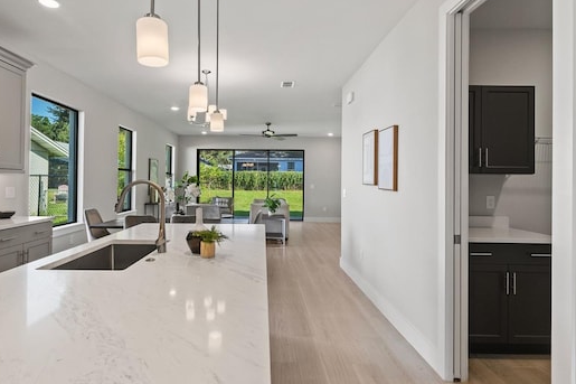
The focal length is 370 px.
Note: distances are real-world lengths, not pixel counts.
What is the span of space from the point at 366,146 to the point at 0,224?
369 cm

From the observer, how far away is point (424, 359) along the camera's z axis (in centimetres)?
283

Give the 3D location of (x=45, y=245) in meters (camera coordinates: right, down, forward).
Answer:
(-2.42, 0.54, 3.54)

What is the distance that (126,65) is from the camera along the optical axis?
443 centimetres

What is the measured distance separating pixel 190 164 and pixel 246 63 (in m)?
7.80

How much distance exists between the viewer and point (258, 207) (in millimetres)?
8858

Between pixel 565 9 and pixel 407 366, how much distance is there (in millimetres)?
2318

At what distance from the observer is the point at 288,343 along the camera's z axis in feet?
9.79

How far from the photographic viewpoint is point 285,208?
8.57 metres

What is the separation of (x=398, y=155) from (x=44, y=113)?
14.3 feet

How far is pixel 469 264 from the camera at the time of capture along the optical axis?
114 inches

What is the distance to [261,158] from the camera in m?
11.8

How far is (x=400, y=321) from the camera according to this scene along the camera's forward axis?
3299 mm

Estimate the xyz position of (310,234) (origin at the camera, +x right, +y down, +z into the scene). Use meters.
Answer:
(0.52, 1.02, 9.05)

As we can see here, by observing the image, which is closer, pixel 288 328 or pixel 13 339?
pixel 13 339

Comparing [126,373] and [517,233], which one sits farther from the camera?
[517,233]

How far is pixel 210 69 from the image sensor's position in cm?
460

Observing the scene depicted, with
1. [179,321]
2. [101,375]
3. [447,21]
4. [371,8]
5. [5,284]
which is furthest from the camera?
[371,8]

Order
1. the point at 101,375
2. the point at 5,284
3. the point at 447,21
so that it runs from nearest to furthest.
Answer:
the point at 101,375 < the point at 5,284 < the point at 447,21

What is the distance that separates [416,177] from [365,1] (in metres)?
1.46

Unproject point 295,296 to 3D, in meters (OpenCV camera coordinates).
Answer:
(0.08, 1.16, 4.20)

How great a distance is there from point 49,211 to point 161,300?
174 inches

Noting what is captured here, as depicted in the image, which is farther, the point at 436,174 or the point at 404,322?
the point at 404,322
